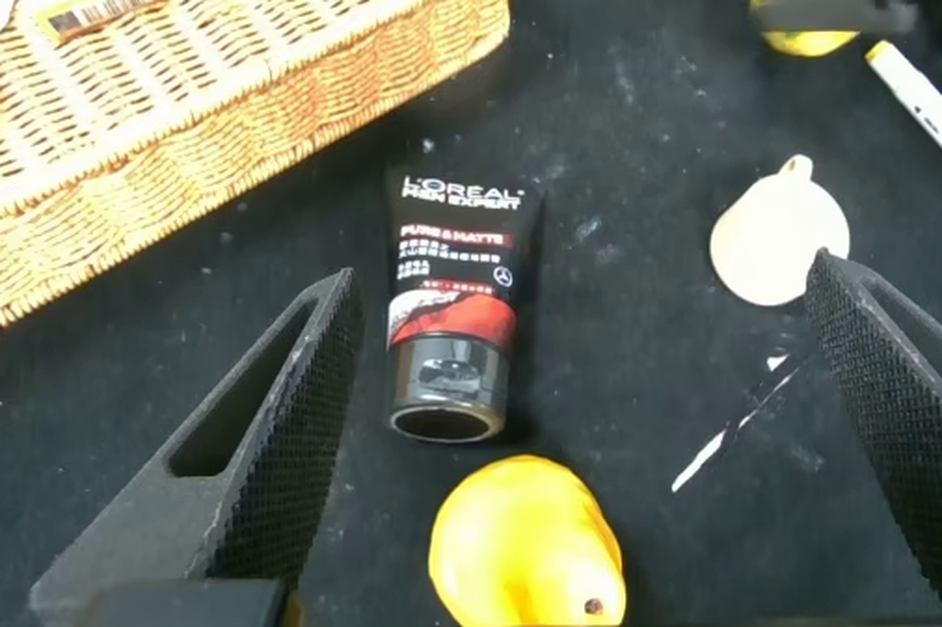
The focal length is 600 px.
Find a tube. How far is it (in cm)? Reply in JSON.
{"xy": [462, 222], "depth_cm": 27.1}
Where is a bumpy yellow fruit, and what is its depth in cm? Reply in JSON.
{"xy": [524, 562], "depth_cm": 18.8}
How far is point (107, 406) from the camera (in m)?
0.241
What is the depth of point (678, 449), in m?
0.276
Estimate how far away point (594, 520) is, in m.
0.210
